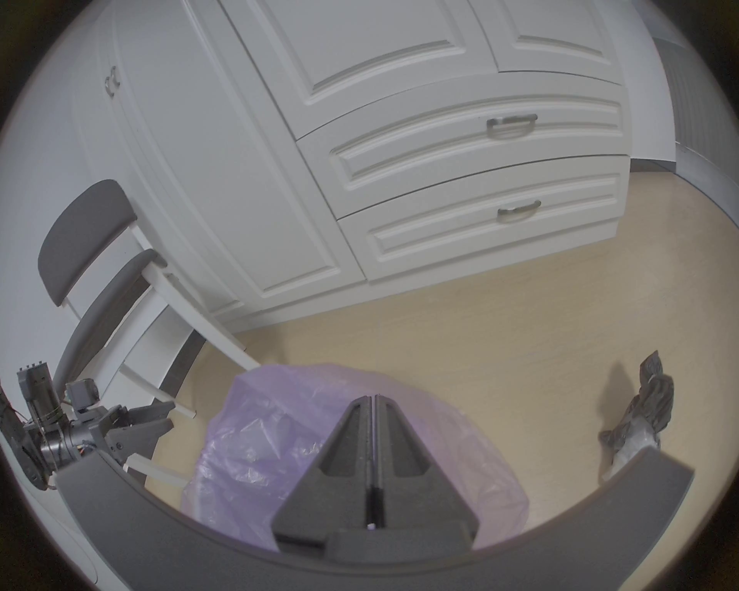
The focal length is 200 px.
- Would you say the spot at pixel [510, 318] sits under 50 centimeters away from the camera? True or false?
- True.
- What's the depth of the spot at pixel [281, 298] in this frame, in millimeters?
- Roughly 607 millimeters.
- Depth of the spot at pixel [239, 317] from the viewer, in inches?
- Roughly 27.4 inches.
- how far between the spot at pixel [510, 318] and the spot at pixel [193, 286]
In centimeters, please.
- Roughly 99.5 centimeters.
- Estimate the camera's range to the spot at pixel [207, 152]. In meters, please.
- Roughly 0.305 meters.
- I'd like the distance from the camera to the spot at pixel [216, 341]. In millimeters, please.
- Roughly 309 millimeters.
